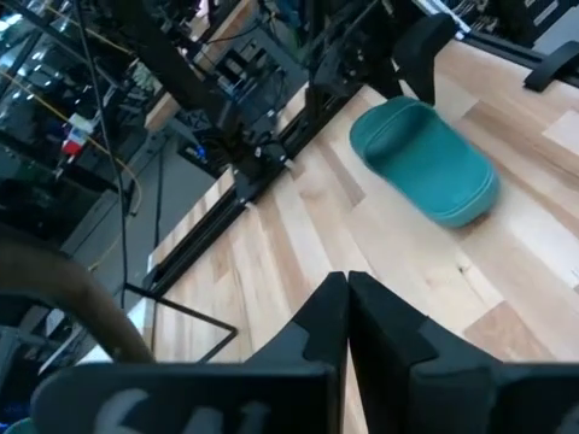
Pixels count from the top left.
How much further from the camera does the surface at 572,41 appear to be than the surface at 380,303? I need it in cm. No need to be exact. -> 30 centimetres
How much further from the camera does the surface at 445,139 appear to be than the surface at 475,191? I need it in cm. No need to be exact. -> 6 centimetres
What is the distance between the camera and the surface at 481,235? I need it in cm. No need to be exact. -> 36 centimetres
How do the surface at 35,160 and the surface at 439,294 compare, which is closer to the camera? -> the surface at 439,294
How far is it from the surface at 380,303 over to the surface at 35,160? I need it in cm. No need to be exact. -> 479 centimetres
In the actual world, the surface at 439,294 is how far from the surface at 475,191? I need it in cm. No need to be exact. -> 11 centimetres
